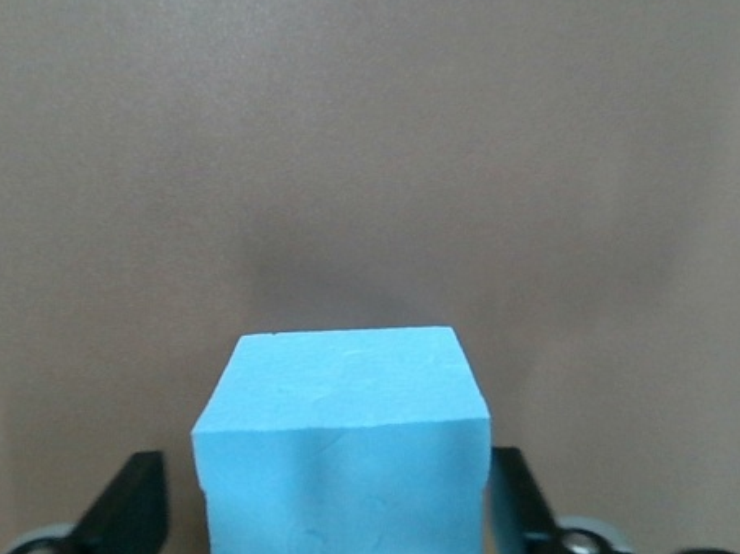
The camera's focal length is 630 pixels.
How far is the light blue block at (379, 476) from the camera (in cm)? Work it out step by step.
Actual span ≈ 5.4 cm
Edges: (199, 476), (486, 476)
Apparent span = 486 - 199 = 287 px
Depth = focal length * actual span / apparent span = 630 * 5.4 / 287 = 11.9 cm
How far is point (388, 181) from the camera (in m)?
0.17
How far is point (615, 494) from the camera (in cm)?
19.2
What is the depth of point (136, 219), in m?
0.17
